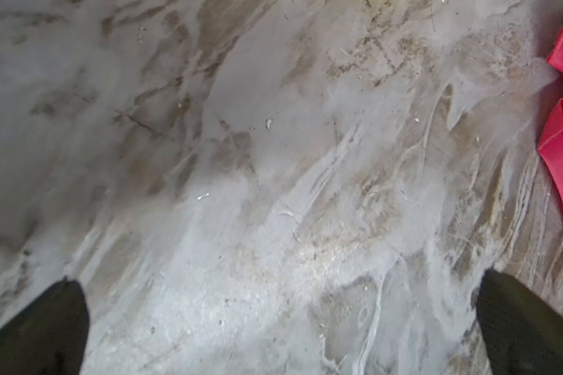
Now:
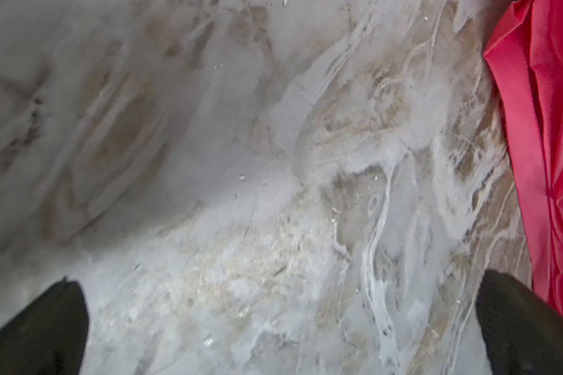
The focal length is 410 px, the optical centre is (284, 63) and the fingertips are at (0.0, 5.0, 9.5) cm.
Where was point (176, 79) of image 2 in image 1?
[159, 215]
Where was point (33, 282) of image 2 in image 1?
out of view
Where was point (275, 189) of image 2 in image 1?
[260, 311]
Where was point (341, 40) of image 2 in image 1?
[327, 154]
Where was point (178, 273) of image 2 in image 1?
out of view
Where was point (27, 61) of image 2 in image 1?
[16, 216]
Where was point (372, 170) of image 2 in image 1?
[361, 281]
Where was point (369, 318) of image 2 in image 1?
out of view
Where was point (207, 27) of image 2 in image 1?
[189, 160]
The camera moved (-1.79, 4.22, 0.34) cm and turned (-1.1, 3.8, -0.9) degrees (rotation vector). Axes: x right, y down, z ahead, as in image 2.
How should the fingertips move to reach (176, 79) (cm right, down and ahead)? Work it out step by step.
In image 1: (159, 215)
Lens distortion: small
With the camera's turn undone = (159, 215) rotated by (1.1, -3.8, 0.9) degrees = (127, 207)
Parallax in y = 207 - 79 = 128 px
Pixels from centre = 207 - 63 = 144 px
Depth = (focal length * move down - pixels from centre * move ahead) / parallax = (410 * 4.22 - 144 * 0.34) / 128 = (1730.2 - 48.96) / 128 = 1681.24 / 128 = 13.1 cm
Right of the camera = (x - centre x) * depth / focal length = (176 - 284) * 13.1 / 410 = -3.5 cm
Down from the camera = (y - centre y) * depth / focal length = (79 - 63) * 13.1 / 410 = 0.5 cm
From the fingertips = (right, down, depth) - fingertips = (-3.5, 0.5, 13.1) - (0.0, 5.0, 9.5) = (-3.5, -4.5, 3.6) cm
Between the fingers? no
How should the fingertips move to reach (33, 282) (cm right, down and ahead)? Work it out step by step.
In image 1: out of view, so can't triangulate
Estimated depth ~ 12.1 cm
Right of the camera ~ -7.4 cm
Down from the camera ~ 6.1 cm
From the fingertips = (right, down, depth) - fingertips = (-7.4, 6.1, 12.1) - (0.0, 5.0, 9.5) = (-7.4, 1.1, 2.6) cm
Between the fingers? no
